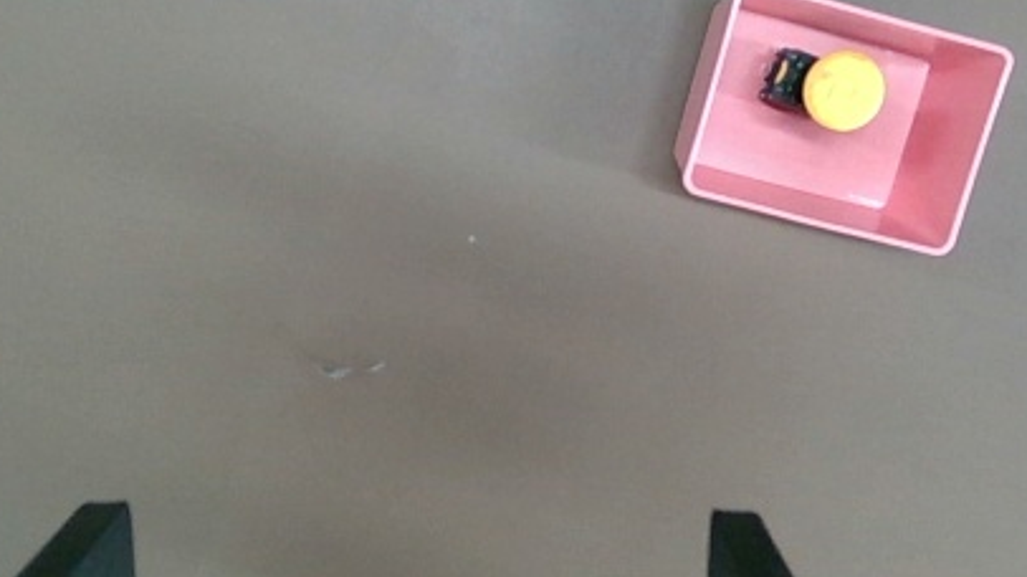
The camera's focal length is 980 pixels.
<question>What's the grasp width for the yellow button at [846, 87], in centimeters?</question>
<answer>3.8 centimeters</answer>
